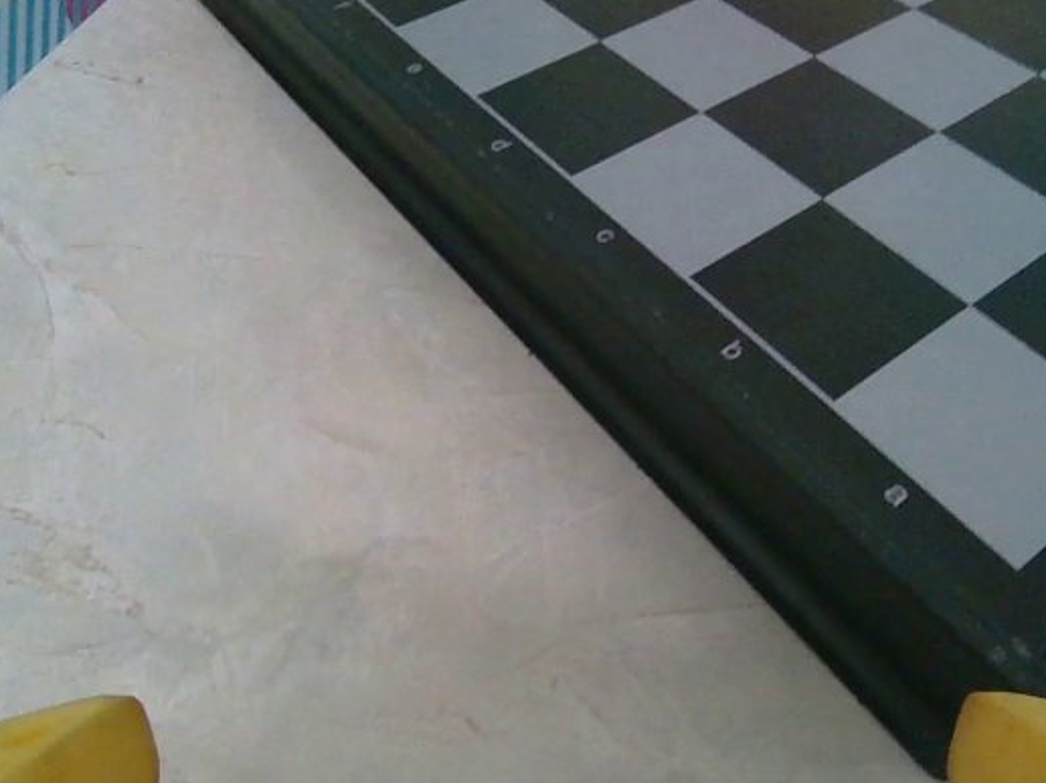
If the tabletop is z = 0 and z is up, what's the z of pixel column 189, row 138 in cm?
around 0.0 cm
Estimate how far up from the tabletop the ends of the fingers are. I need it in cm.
around 6.1 cm
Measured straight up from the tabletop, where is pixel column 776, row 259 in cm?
around 4.0 cm
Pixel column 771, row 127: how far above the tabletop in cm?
around 4.0 cm
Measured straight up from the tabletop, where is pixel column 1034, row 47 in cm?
around 4.1 cm
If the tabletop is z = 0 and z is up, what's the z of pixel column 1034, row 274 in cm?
around 4.0 cm
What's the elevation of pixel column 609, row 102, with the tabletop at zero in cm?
around 4.0 cm
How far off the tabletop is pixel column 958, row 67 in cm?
around 4.0 cm
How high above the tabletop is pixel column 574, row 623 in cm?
around 0.0 cm
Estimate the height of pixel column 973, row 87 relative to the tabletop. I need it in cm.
around 4.1 cm
